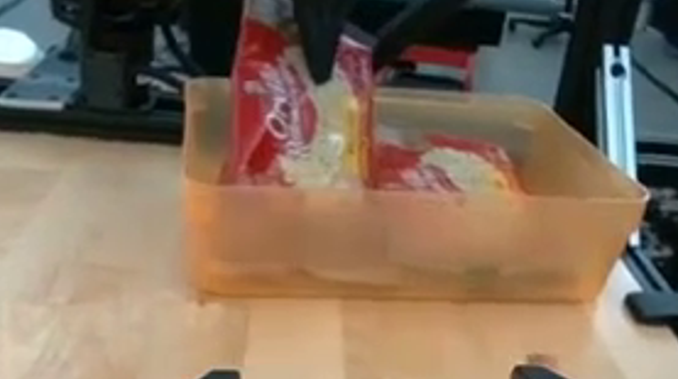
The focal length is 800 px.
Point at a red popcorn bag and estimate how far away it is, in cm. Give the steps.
Pixel: (302, 118)
Opposite edges: (230, 81), (372, 92)
Span in pixels = √((372 − 230)² + (92 − 81)²) = 142 px
True span ≈ 8.1 cm
Distance = focal length × true span / span in pixels = 800 × 8.1 / 142 = 45.6 cm
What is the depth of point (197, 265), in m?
0.42
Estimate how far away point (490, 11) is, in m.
0.87
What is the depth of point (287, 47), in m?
0.43
